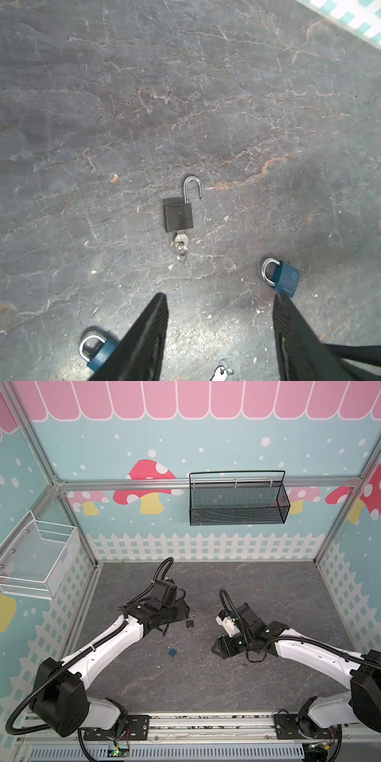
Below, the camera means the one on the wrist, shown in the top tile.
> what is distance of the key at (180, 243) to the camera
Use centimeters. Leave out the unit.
25.4
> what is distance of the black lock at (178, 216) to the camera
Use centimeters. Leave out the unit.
24.7
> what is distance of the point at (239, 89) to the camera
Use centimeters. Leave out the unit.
30.4
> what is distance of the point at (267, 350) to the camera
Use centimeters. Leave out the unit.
28.1
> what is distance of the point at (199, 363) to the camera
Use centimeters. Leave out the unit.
25.4
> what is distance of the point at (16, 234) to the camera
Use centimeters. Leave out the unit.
21.6
